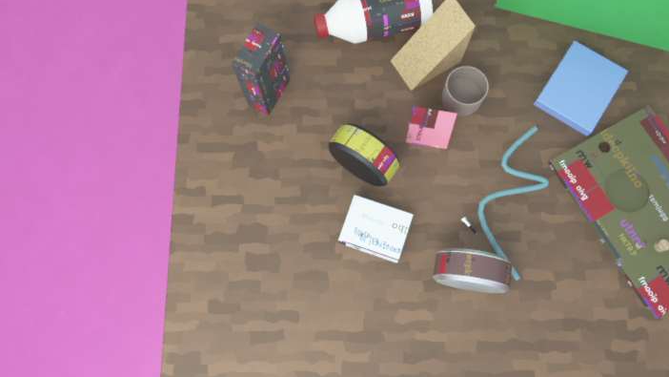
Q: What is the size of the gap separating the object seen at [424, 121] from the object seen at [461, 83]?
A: 2 cm
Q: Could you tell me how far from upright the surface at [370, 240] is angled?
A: 90 degrees
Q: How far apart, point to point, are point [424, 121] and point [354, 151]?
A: 11 cm
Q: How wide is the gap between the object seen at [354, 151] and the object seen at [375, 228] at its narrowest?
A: 2 cm
